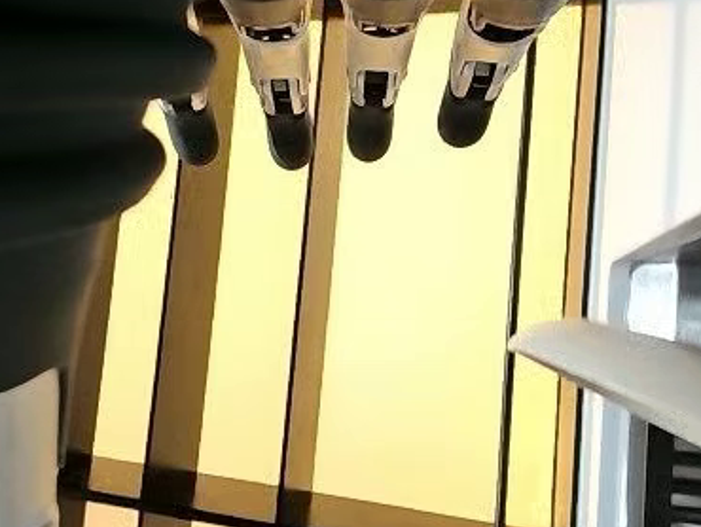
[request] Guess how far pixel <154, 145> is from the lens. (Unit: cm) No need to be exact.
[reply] 7cm.
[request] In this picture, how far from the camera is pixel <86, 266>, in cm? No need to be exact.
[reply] 6cm.
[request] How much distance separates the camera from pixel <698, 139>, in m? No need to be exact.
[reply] 0.31m.
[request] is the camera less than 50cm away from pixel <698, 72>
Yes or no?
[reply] Yes.
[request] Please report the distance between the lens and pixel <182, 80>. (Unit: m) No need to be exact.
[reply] 0.07m.
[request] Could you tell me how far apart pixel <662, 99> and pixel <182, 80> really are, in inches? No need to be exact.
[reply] 15in.
